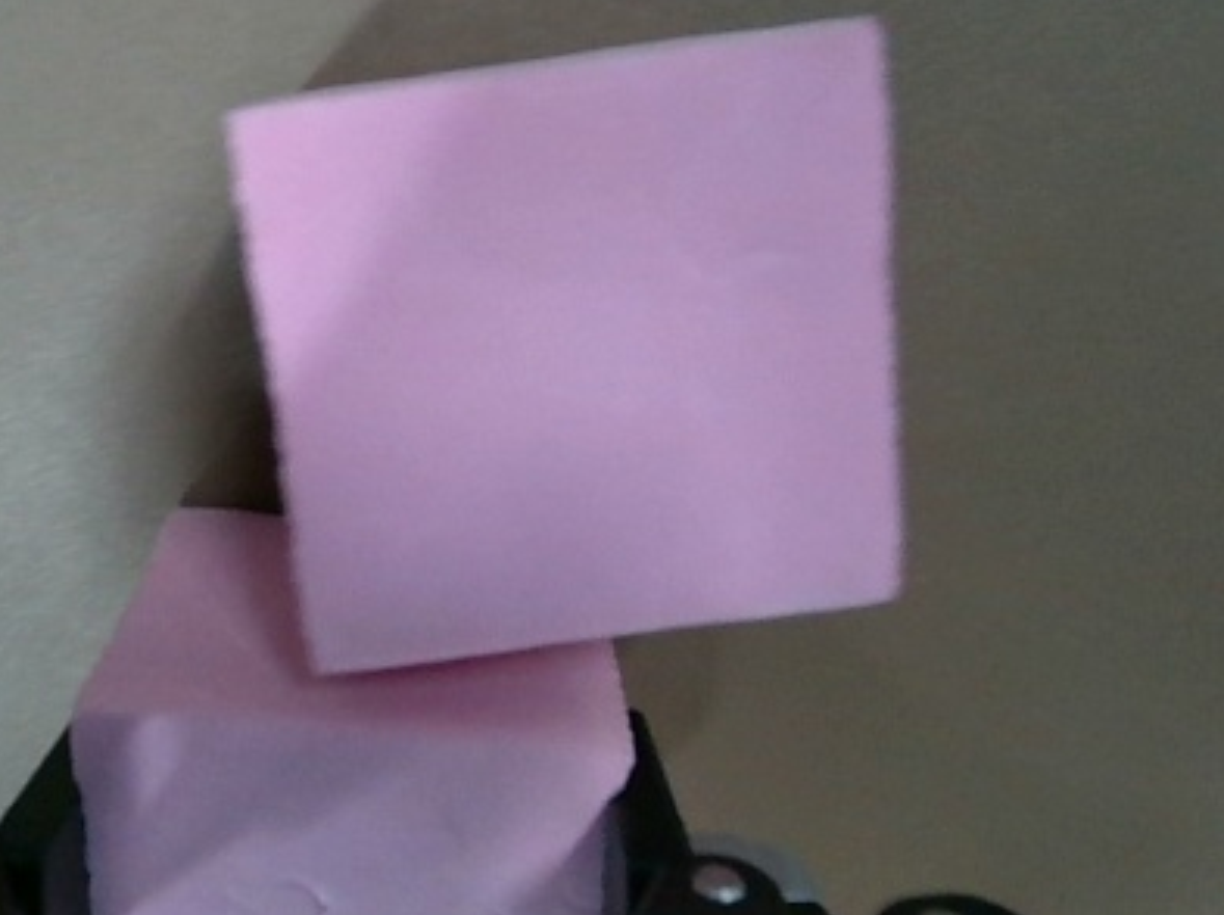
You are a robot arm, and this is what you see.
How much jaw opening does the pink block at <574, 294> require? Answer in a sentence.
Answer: To fit around the pink block at <574, 294>, the fingers should spread 6.1 cm.
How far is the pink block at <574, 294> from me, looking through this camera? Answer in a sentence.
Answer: Relative to the camera, the pink block at <574, 294> sits at a depth of 11.8 cm.
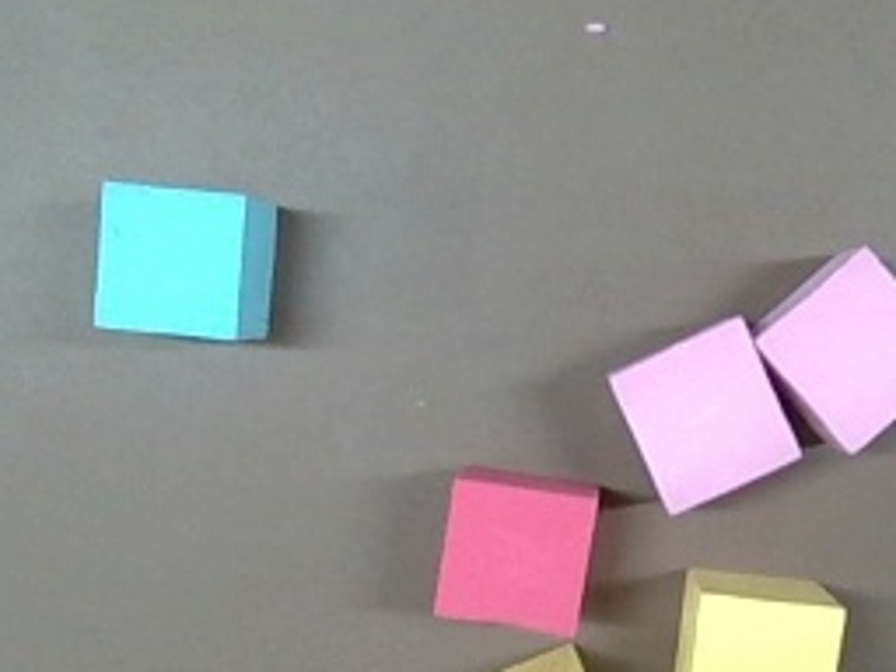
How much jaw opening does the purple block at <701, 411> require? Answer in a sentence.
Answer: To fit around the purple block at <701, 411>, the fingers should spread 6.0 cm.
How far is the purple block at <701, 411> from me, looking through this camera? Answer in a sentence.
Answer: Relative to the camera, the purple block at <701, 411> sits at a depth of 55.6 cm.
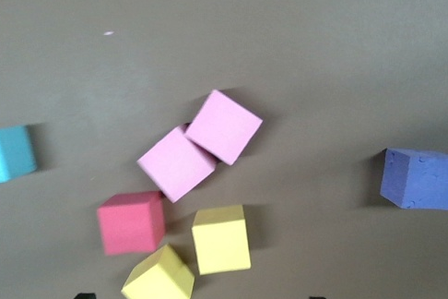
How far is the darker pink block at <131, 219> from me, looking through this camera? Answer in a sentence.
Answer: Relative to the camera, the darker pink block at <131, 219> sits at a depth of 41.5 cm.
